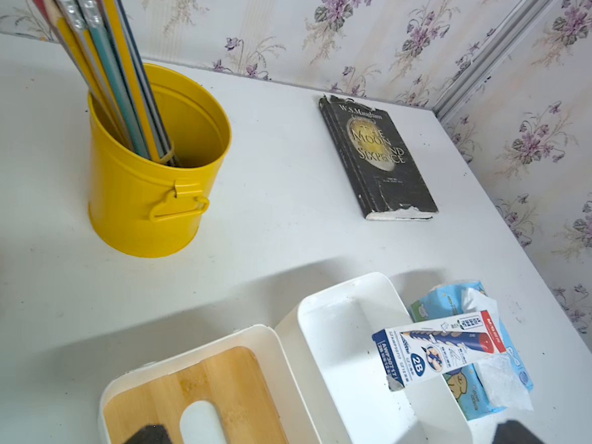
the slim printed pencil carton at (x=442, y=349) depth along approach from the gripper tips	18.8 centimetres.
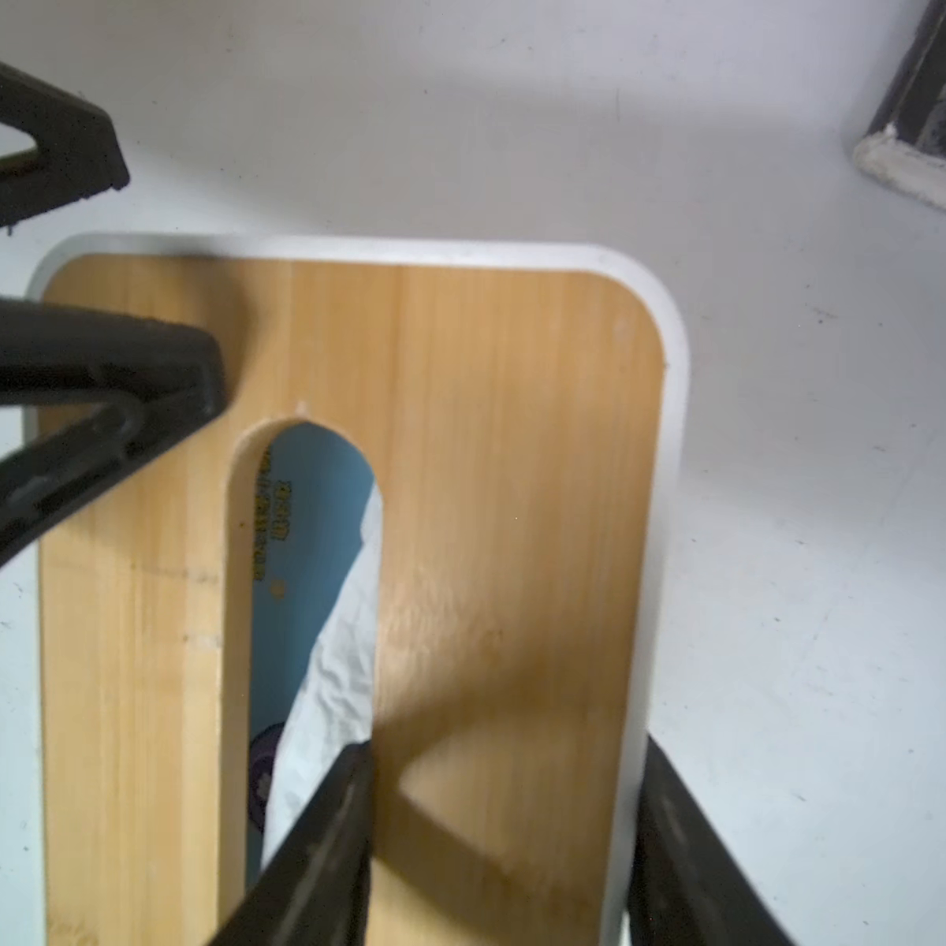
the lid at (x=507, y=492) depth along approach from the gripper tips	0.9 centimetres.
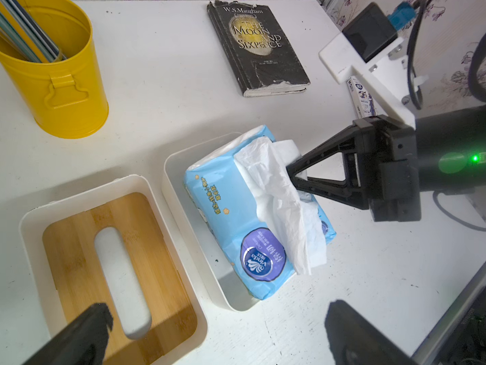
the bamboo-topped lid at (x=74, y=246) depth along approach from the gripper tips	13.3 centimetres.
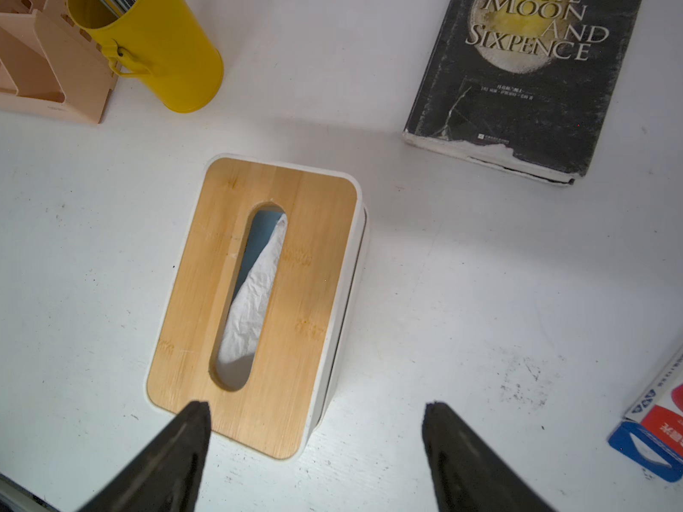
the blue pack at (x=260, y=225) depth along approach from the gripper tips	13.3 centimetres.
